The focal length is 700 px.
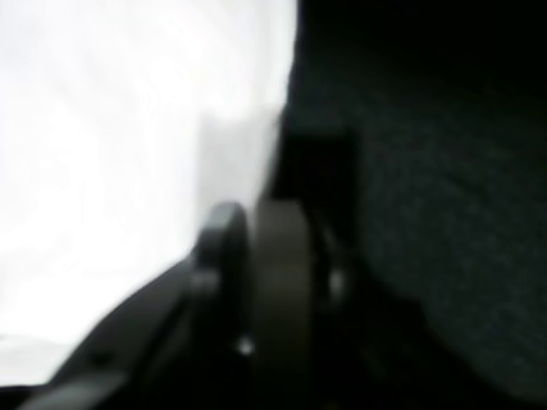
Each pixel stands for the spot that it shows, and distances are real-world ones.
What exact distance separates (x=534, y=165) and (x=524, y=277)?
0.03 m

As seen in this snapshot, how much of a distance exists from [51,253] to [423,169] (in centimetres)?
9.2

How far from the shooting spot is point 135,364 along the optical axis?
0.274 ft

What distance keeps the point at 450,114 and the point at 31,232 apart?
105 mm

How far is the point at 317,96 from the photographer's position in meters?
0.16

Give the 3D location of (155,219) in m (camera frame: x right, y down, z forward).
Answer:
(-0.027, 0.004, 0.161)

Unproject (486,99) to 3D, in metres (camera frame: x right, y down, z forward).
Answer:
(0.046, -0.023, 0.157)

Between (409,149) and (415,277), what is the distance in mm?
30

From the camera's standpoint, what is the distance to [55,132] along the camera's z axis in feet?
0.56

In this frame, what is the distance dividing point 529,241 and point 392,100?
44 millimetres

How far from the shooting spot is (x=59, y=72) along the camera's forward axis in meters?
0.17

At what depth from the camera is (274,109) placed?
0.16 metres

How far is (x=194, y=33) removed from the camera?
0.517 feet

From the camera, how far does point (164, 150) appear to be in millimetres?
159

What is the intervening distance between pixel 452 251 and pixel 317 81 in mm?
50

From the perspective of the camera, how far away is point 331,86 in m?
0.16

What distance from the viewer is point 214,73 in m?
0.16

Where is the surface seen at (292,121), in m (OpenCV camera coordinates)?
(0.004, -0.018, 0.161)
